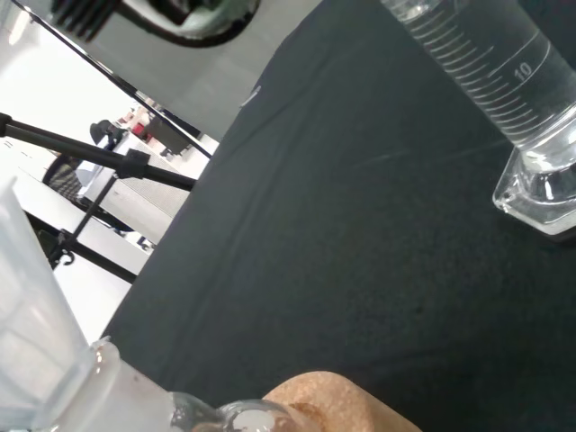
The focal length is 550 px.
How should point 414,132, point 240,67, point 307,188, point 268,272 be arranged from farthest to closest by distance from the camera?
point 240,67 > point 307,188 > point 268,272 > point 414,132

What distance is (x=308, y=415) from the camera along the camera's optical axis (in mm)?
154

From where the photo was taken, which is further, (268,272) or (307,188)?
(307,188)

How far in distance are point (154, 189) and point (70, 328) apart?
6.978ft

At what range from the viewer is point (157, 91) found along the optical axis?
1.591m

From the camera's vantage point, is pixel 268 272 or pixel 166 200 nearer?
pixel 268 272

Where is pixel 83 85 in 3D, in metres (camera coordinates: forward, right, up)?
(4.878, -1.821, 1.164)

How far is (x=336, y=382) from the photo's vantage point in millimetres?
153

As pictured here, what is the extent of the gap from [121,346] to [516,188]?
38.0 centimetres

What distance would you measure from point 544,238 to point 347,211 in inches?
5.13

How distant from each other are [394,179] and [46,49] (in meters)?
5.187

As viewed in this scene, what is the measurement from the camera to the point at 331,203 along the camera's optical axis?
0.314 metres

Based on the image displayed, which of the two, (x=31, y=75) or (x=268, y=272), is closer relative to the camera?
(x=268, y=272)

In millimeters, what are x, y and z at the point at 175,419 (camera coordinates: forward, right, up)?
(130, -27, -48)

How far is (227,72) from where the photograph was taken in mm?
1528

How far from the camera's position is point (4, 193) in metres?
0.114

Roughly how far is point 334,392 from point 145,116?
488.6 centimetres

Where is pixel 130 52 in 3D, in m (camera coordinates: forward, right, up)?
(1.538, -0.442, 0.457)

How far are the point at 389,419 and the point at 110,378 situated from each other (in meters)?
0.071

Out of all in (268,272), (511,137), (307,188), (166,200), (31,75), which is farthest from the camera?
(31,75)

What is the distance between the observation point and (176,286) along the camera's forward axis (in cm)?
46.0

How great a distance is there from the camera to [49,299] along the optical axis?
0.376 feet

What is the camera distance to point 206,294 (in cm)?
38.7
